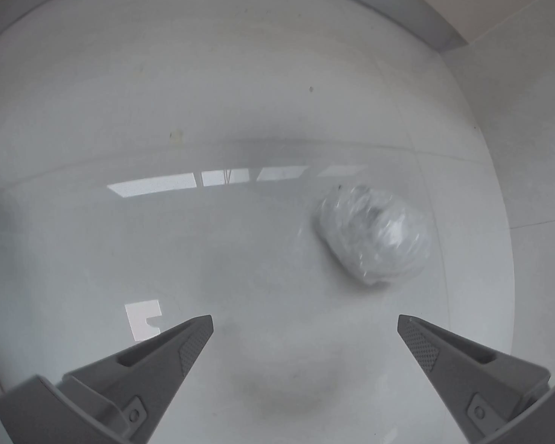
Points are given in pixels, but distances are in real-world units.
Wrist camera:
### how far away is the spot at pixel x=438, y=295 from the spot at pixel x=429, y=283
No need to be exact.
3 cm.

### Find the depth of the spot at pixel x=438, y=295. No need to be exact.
19 cm.

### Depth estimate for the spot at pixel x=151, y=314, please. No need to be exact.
10 cm.

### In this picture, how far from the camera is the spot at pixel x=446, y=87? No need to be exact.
35 cm.

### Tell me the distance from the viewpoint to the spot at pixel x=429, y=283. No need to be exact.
18 cm.

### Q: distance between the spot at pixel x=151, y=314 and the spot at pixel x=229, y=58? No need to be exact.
22 cm.

